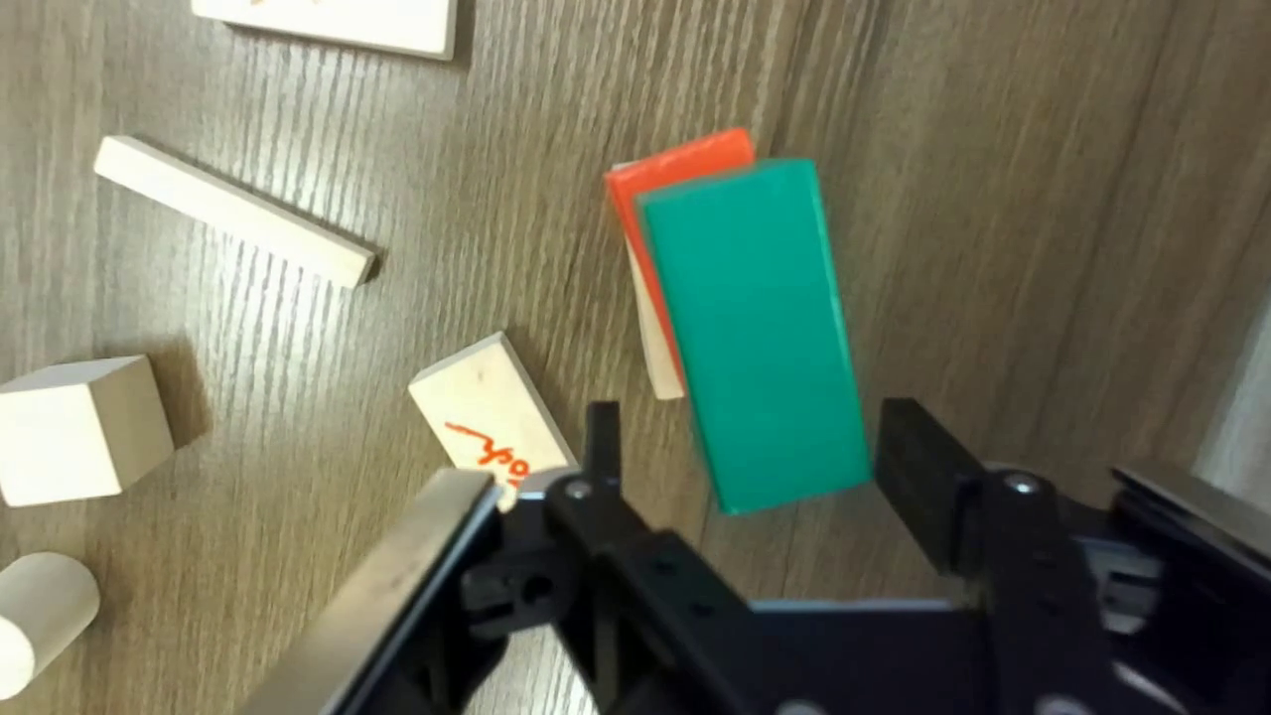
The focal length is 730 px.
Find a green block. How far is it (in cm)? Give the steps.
Pixel: (766, 234)
Endpoints: (722, 174), (804, 497)
Size in the image = sqrt((804 - 722)^2 + (497 - 174)^2) = 333 px
True size: about 6.4 cm
Depth = focal length * true size / size in the image = 730 * 6.4 / 333 = 14.0 cm
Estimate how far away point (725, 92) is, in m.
0.20
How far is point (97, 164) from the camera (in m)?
0.19
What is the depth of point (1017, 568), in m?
0.09
